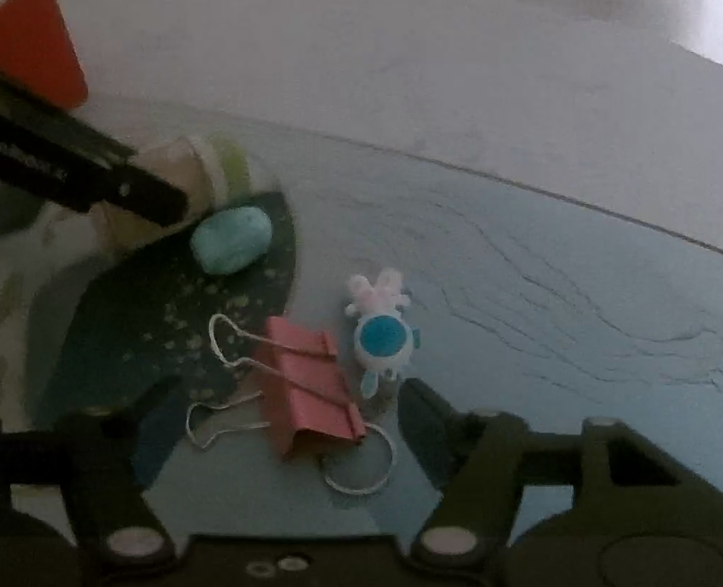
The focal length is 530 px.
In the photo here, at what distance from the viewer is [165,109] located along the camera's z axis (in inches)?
13.70

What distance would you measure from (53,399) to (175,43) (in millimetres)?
340

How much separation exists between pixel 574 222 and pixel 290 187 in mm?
160

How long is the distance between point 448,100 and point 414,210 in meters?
0.112

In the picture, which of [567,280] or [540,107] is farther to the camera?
[540,107]

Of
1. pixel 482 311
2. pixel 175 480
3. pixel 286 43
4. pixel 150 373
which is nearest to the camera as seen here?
pixel 175 480

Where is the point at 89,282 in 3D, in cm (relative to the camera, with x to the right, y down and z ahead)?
(-14.2, -0.5, 25.4)

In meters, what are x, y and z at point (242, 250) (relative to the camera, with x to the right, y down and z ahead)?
(-0.056, -0.020, 0.247)

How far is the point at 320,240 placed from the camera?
27.0 cm

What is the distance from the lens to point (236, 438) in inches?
8.09

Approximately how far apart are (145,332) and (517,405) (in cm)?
17.0

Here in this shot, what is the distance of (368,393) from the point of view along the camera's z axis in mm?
218

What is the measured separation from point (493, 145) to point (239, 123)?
6.49 inches

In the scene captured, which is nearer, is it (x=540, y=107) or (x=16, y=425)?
(x=16, y=425)

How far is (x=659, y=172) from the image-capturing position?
0.993 feet

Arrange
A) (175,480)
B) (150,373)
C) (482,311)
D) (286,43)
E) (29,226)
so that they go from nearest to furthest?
(175,480) → (150,373) → (482,311) → (29,226) → (286,43)

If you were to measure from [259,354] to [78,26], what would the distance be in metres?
0.471

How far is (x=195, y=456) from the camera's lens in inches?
7.87

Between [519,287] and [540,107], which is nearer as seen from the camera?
[519,287]

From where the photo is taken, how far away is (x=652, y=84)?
0.368m

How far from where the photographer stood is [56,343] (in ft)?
0.755

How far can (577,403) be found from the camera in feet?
0.700

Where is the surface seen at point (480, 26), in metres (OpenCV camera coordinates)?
(0.110, -0.229, 0.416)
